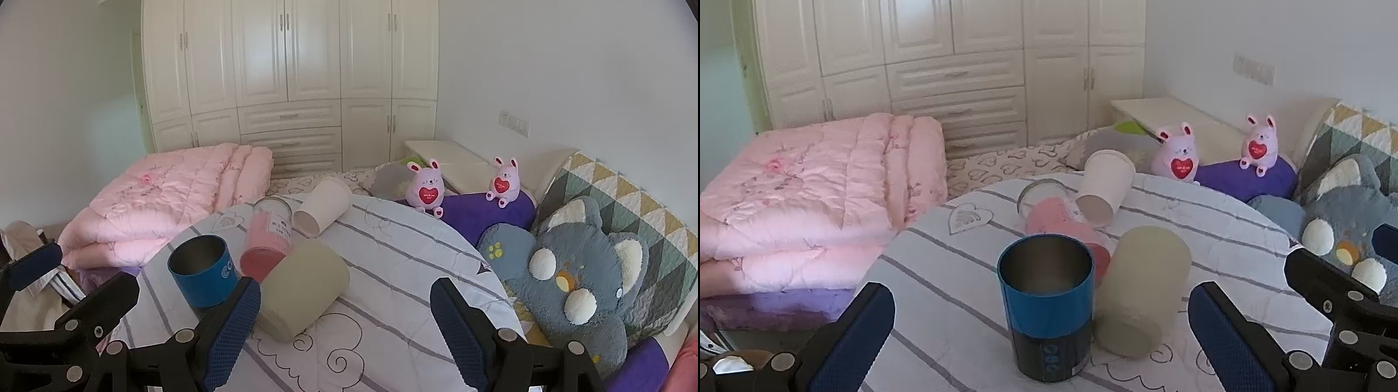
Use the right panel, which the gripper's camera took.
Q1. 3 cm: is the blue steel cup seen at x=1048, y=314 wider than that?
A1. yes

